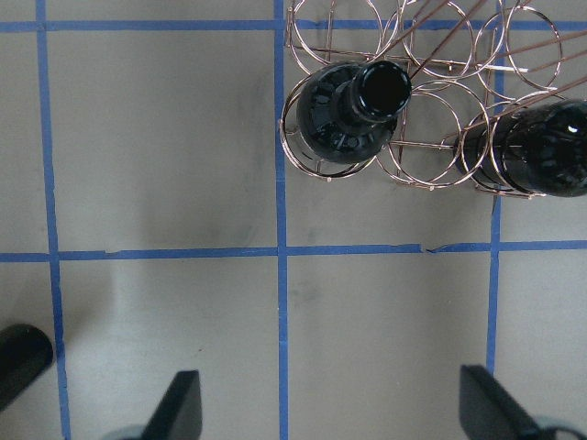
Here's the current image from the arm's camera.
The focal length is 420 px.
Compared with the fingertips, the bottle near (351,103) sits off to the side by 16 millimetres to the right.
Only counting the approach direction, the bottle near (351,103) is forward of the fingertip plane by 66 millimetres.
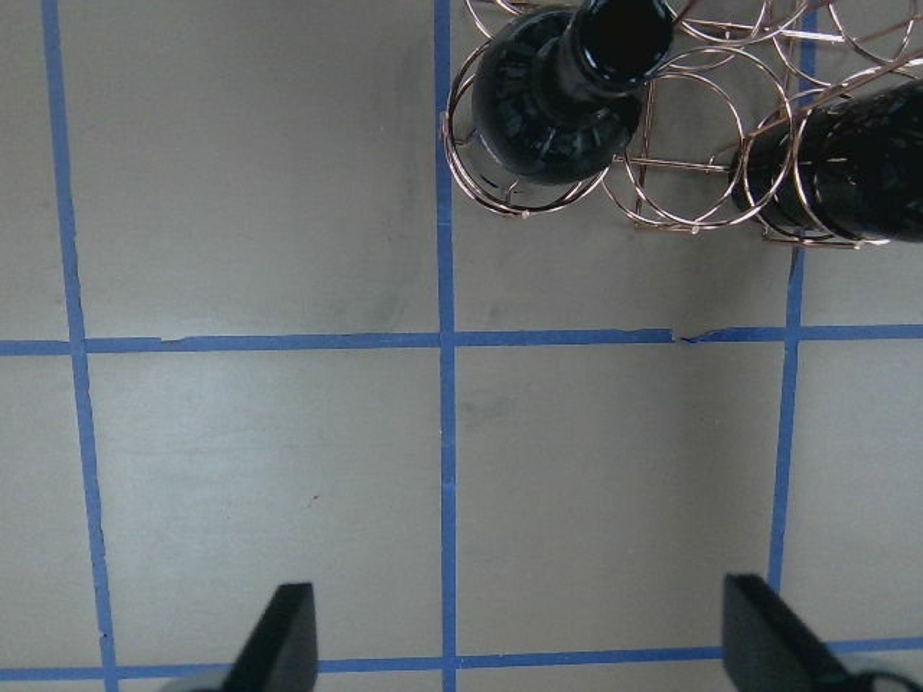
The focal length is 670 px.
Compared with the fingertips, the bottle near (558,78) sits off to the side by 20 millimetres to the right.
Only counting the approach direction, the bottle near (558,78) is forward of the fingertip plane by 80 millimetres.
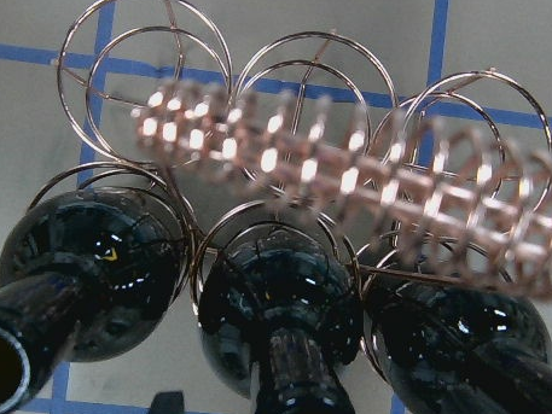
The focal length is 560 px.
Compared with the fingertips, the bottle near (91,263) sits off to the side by 77 millimetres to the left.
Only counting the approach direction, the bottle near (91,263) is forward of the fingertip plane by 47 millimetres.
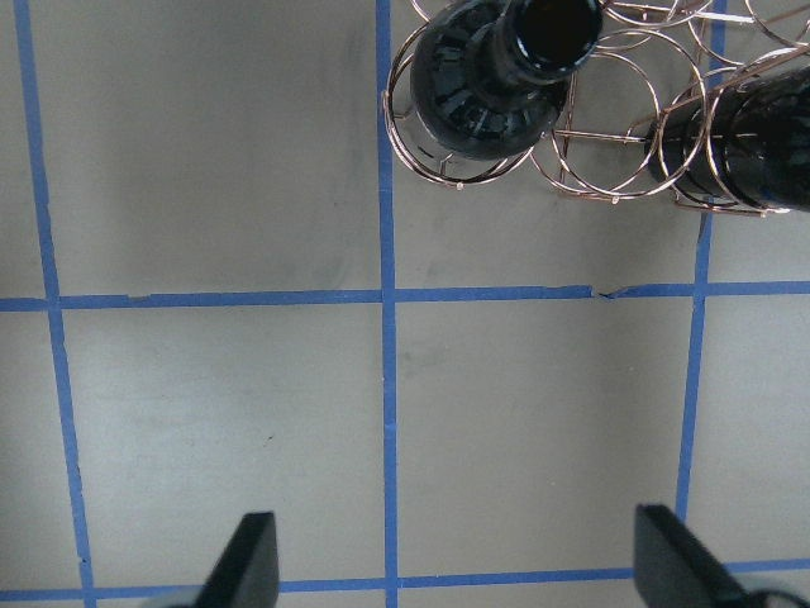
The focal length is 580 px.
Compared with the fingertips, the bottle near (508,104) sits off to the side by 29 millimetres to the right.
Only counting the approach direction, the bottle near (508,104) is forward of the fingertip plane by 90 millimetres.
